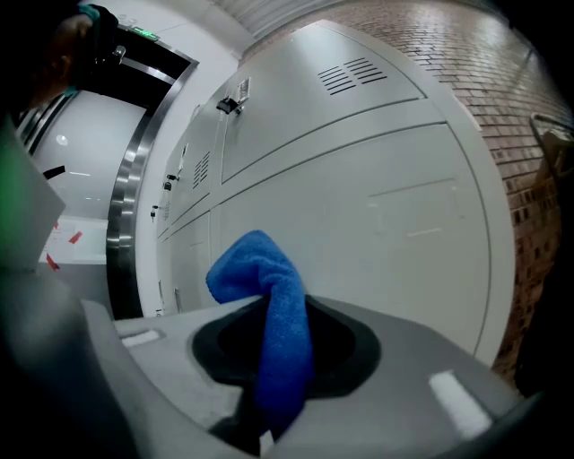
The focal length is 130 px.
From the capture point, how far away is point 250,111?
179 millimetres

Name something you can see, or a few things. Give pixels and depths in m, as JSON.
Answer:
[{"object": "cloth", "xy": [272, 309], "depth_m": 0.087}, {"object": "pale door", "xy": [395, 211], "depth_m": 0.078}]

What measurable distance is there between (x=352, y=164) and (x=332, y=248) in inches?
2.70

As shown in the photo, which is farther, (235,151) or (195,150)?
(195,150)

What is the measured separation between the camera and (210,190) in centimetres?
21.0

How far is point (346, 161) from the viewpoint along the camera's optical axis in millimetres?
97

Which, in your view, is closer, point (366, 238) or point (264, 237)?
point (366, 238)

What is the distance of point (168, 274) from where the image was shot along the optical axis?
1.115ft

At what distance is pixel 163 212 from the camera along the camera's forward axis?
0.427 metres

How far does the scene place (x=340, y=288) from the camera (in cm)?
9.5

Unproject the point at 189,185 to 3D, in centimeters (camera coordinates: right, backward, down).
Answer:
(-23.4, -27.4, -10.4)

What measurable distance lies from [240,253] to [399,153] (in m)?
0.150

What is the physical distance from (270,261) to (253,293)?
0.033m

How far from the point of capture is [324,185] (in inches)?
4.21

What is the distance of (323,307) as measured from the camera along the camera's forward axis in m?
0.082

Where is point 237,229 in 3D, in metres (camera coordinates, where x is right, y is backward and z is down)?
(-0.062, -0.162, 0.002)

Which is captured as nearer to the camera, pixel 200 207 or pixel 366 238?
pixel 366 238

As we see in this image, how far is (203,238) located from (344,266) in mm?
219
